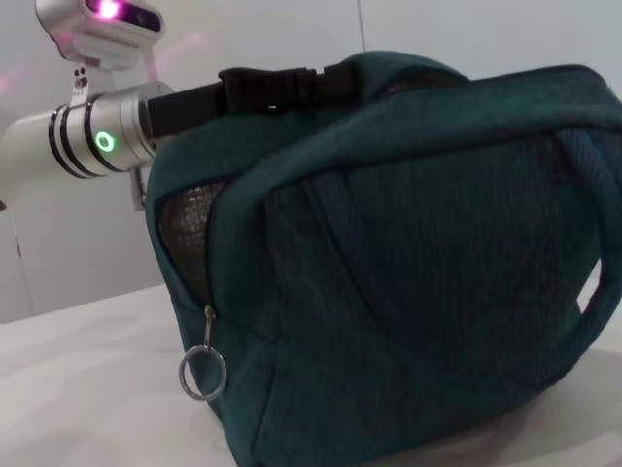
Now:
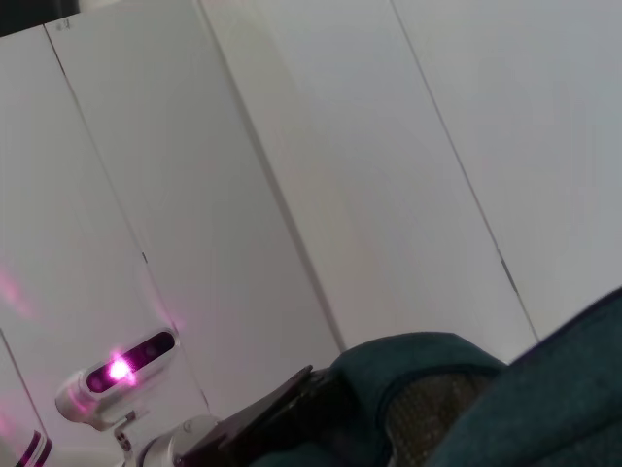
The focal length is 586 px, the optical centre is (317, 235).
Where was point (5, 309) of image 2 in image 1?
out of view
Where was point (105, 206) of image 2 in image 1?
out of view
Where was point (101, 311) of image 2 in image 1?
out of view
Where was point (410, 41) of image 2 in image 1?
out of view
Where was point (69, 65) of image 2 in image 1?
out of view
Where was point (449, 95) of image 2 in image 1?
out of view
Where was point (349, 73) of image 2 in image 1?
out of view
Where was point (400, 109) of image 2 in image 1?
out of view
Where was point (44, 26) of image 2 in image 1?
out of view
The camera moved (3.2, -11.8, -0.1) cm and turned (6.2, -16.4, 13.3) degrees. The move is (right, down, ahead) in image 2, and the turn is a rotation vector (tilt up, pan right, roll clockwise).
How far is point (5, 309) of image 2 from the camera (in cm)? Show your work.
Match in image 1: out of view, so can't triangulate
Depth ≈ 133.5 cm
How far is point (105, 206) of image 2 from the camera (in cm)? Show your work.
Match in image 1: out of view, so can't triangulate
Depth ≈ 137.7 cm
